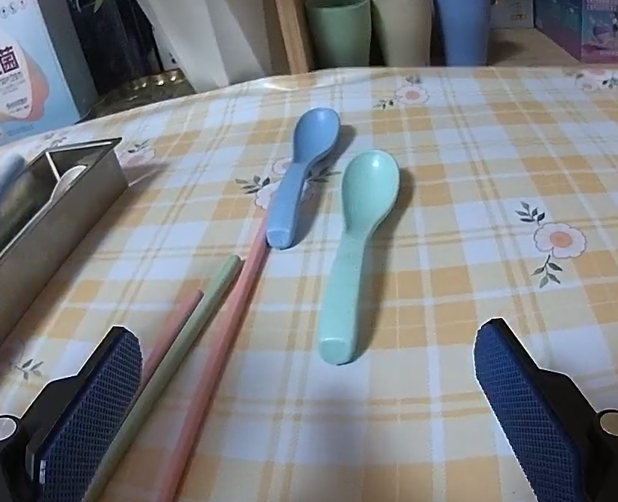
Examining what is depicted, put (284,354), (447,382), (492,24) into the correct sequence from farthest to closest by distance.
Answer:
1. (492,24)
2. (284,354)
3. (447,382)

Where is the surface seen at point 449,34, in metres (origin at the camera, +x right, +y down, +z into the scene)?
(0.163, -0.245, 0.469)

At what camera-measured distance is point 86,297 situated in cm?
25.6

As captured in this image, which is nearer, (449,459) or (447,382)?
(449,459)

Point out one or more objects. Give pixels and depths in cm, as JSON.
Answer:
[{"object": "teal spoon", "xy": [357, 253], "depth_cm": 21.9}]

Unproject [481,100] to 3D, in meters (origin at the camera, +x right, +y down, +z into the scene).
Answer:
(0.155, -0.133, 0.377)

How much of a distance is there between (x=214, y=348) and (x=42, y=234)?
149mm

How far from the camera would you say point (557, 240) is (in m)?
0.224

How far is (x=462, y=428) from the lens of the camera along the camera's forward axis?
0.159 meters

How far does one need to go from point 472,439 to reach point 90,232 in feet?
0.934

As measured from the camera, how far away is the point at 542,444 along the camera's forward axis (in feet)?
0.249

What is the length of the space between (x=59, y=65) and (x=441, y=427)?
25.79 inches

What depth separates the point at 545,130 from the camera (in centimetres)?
31.7

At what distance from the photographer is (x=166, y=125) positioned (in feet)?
1.460

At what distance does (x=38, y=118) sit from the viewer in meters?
0.609

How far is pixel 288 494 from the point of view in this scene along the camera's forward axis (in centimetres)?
15.1

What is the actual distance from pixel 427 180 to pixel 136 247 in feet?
0.638
